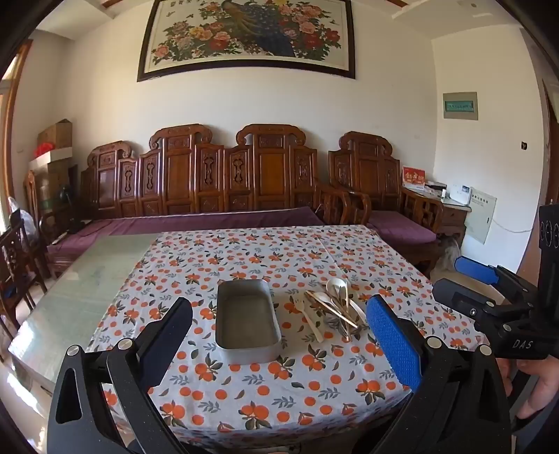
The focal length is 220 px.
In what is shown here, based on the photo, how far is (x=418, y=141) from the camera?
166.1 centimetres

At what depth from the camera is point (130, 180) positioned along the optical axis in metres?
1.392

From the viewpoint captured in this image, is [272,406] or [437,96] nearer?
[272,406]

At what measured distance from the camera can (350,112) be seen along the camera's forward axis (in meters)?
1.514

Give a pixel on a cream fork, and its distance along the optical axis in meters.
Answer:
[315, 330], 0.434 meters

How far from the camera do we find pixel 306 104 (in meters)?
1.457

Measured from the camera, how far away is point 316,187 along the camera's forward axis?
1.575m

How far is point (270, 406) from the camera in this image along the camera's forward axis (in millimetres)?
277

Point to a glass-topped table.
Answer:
(77, 290)

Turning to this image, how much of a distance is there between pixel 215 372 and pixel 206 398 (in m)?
0.059

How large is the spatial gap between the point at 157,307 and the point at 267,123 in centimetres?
148.3

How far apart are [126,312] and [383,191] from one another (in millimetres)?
1902

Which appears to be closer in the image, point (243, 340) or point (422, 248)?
point (243, 340)

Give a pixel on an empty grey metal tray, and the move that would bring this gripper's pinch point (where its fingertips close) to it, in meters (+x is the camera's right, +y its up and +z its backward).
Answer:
(247,316), offset (-0.074, -0.150, -0.345)

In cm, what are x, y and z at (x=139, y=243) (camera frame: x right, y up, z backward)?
(-60.2, -2.7, -78.4)

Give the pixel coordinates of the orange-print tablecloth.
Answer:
(280, 391)

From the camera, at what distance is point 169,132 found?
1.352 meters

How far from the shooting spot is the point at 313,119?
1514 mm

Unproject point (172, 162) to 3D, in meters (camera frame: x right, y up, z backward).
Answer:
(-0.815, 0.575, -1.424)

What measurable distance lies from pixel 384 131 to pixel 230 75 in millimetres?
1386

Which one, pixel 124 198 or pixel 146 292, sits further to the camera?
pixel 124 198
